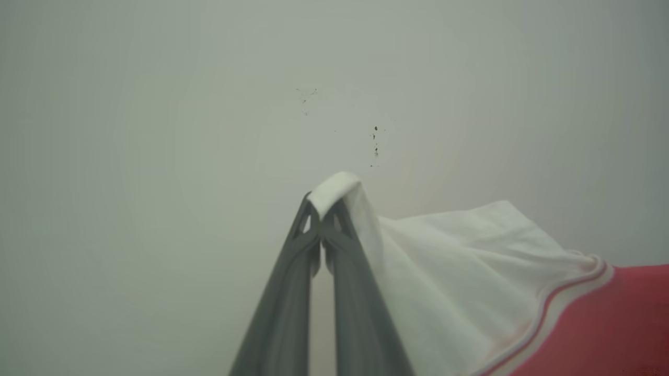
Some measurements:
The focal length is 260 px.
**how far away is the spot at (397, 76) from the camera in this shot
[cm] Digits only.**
40.8

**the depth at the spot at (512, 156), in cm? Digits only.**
42.0

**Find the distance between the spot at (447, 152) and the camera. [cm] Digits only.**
38.8

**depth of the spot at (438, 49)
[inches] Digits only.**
16.3

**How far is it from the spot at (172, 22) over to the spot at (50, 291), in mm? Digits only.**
382

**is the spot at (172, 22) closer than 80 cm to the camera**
yes

